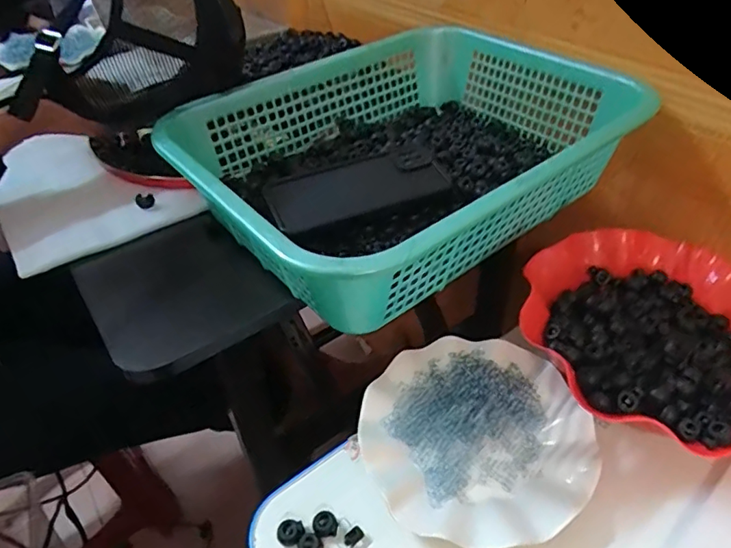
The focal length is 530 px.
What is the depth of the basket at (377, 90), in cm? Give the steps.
Edge pixels: (296, 297), (632, 76)
True size across the line of sight ≈ 37.9 cm
Size in pixels = sqrt((632 - 296)^2 + (297 - 76)^2) = 402 px
Distance = focal length * true size / size in pixels = 530 * 37.9 / 402 = 50.0 cm
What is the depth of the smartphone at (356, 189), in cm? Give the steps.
Edge pixels: (270, 212), (439, 165)
True size across the line of sight ≈ 16.3 cm
Size in pixels = sqrt((439 - 270)^2 + (212 - 165)^2) = 175 px
Distance = focal length * true size / size in pixels = 530 * 16.3 / 175 = 49.4 cm
